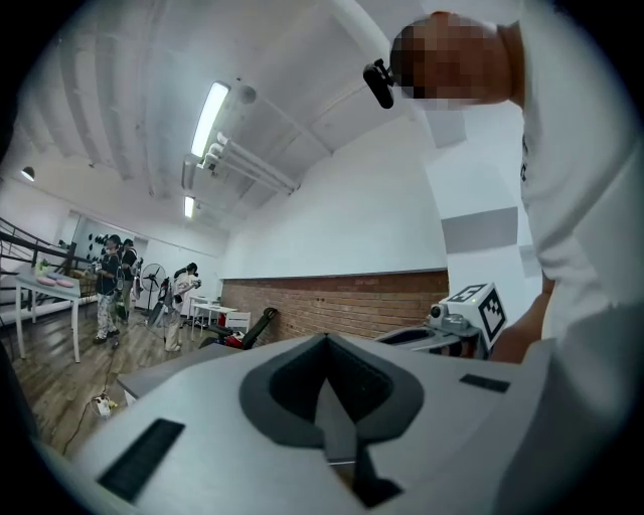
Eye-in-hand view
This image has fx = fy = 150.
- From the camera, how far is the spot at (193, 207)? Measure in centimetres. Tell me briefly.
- Somewhere near 299 cm.
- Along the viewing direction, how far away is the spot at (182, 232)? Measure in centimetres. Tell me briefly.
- I'd say 376 cm.
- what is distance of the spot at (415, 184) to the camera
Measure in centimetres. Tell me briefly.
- The depth is 97 cm.
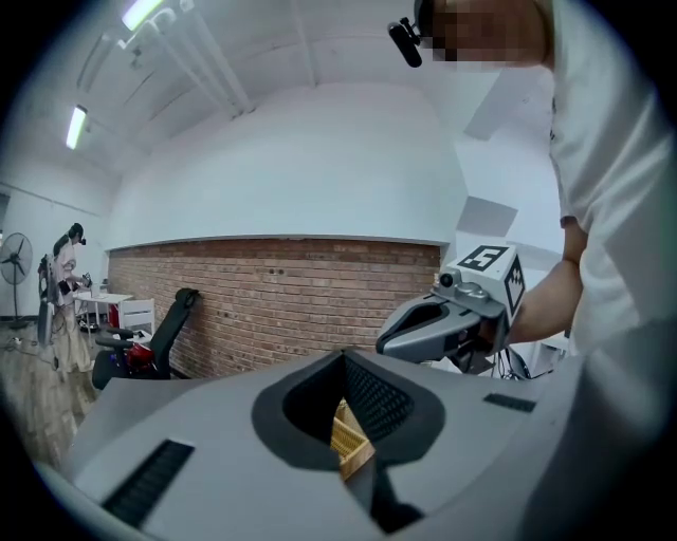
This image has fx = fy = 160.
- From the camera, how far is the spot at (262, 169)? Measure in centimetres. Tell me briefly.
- Somewhere near 98 cm.
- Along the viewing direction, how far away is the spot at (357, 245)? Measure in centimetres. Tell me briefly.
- I'd say 102 cm.
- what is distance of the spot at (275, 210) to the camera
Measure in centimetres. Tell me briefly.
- The depth is 94 cm.
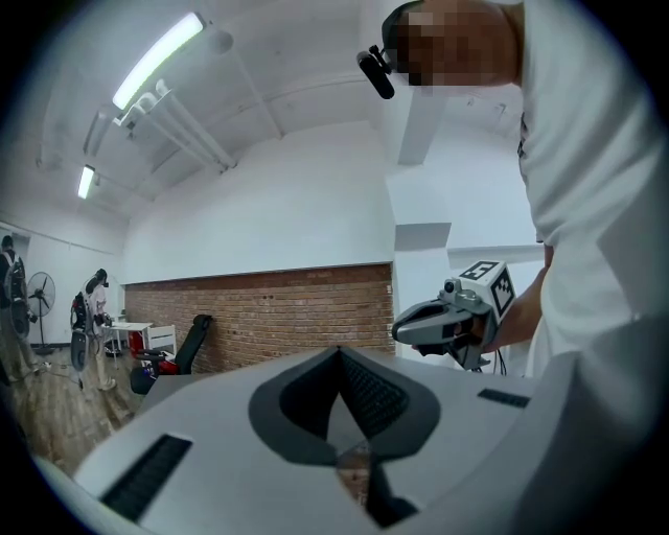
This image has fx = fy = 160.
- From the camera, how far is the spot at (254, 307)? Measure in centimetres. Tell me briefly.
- Somewhere near 139 cm.
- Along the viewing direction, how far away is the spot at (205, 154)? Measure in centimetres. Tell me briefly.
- I'd say 124 cm.
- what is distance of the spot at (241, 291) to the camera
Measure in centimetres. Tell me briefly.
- The depth is 144 cm.
